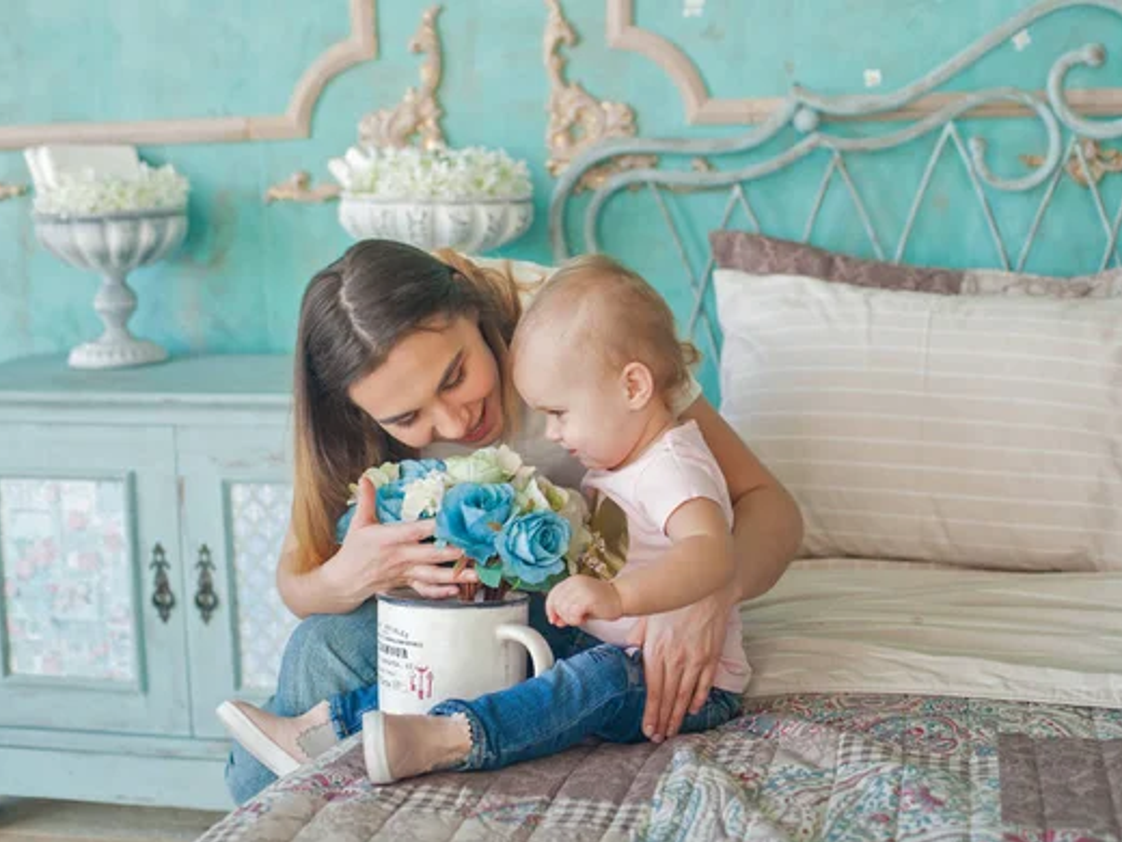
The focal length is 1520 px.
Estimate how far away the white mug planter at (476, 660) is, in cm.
157.4
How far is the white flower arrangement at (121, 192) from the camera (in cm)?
282.8
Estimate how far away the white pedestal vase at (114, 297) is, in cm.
288.9
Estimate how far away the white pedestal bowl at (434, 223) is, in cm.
266.4
